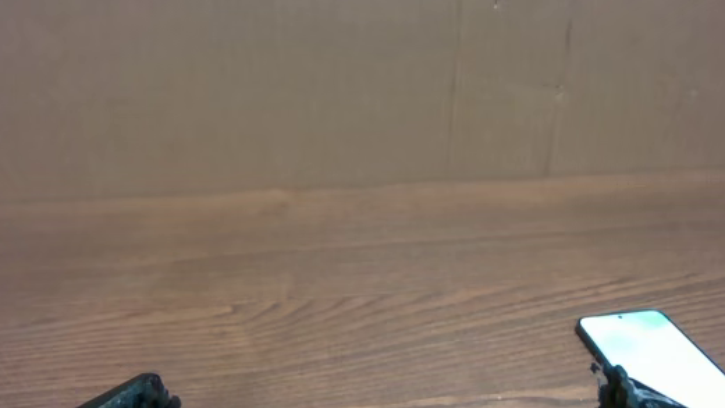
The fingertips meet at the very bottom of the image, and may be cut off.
To line the gripper up with the phone, it needs to move 7.4 inches to the right.
